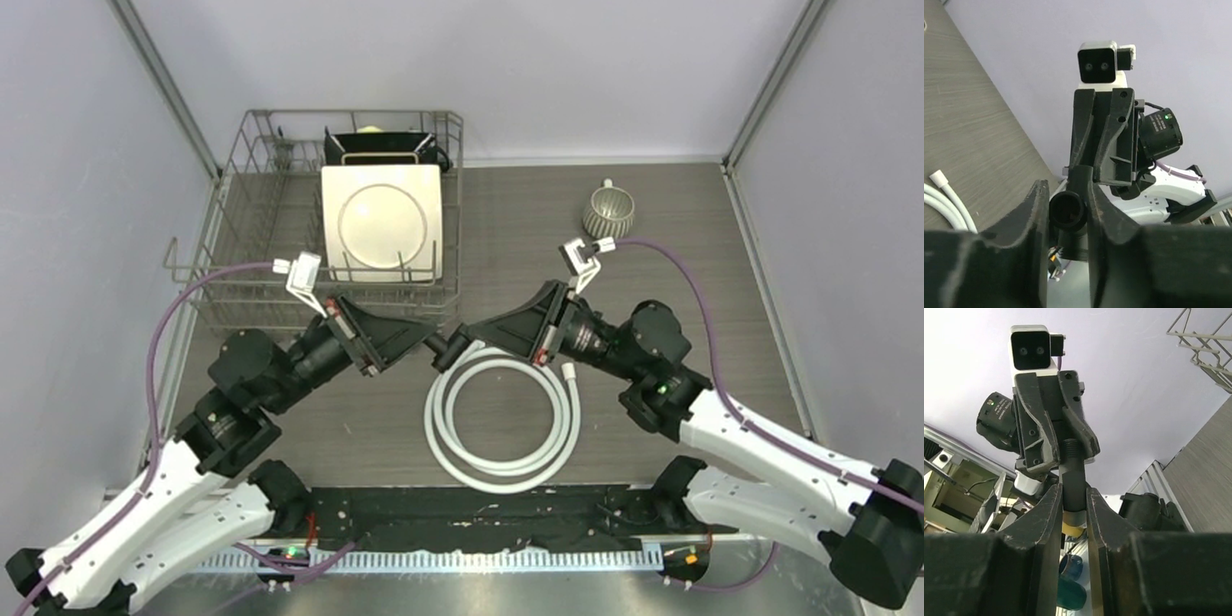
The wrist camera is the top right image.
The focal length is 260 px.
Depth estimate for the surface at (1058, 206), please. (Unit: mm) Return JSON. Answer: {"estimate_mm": 141}
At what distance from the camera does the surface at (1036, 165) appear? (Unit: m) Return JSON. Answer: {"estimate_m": 0.793}
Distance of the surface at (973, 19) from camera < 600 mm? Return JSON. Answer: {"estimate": false}
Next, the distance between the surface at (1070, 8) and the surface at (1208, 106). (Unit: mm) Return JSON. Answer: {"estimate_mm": 479}
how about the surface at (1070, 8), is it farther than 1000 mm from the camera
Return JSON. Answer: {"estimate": false}
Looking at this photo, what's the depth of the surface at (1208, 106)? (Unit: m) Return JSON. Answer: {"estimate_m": 0.708}
